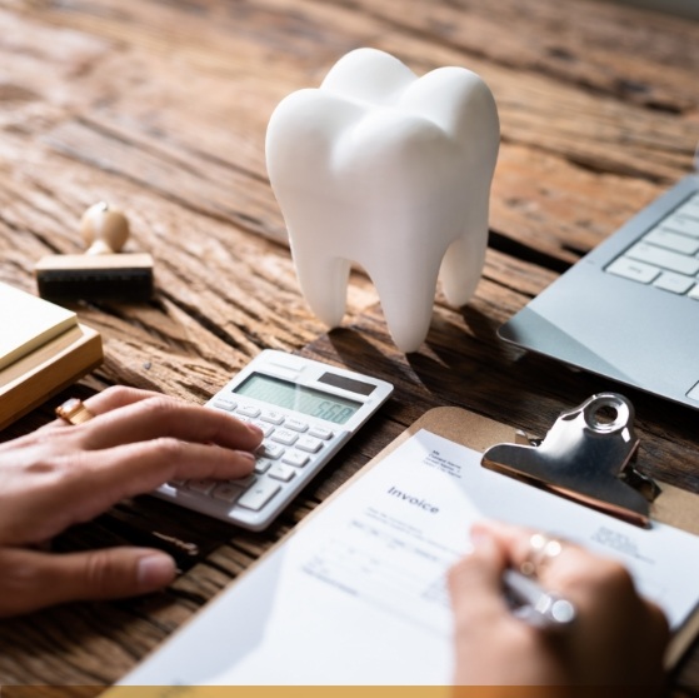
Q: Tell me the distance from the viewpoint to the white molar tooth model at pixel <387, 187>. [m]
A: I'd say 0.692 m.
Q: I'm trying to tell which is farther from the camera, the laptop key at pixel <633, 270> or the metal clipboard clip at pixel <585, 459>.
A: That's the laptop key.
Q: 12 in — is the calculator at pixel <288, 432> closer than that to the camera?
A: no
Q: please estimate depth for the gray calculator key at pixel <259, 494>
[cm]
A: Estimated at 65.3 cm.
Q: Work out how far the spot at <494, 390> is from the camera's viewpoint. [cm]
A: 73.7 cm or so.
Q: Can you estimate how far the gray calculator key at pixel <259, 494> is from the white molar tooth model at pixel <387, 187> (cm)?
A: approx 14.9 cm
